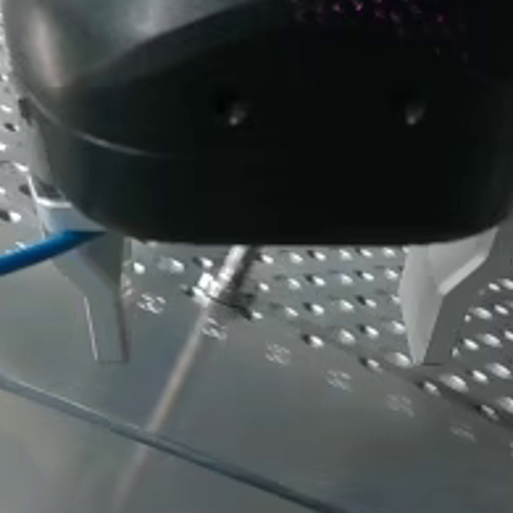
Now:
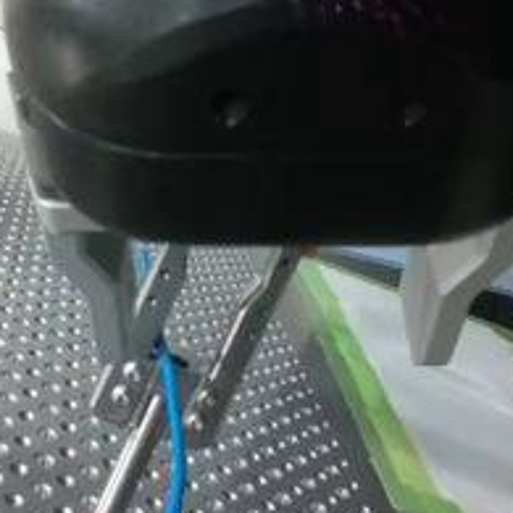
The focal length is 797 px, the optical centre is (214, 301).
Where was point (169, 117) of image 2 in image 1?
on the gripper
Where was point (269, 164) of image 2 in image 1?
on the gripper
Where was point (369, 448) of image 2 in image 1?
out of view
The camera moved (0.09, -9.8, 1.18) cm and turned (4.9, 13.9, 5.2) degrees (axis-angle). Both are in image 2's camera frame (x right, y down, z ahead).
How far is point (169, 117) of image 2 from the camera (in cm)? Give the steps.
Match in image 1: it moves with the camera, so can't triangulate
Depth ~ 8.4 cm
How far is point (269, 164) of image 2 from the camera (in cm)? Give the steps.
Match in image 1: it moves with the camera, so can't triangulate
Depth ~ 8.8 cm
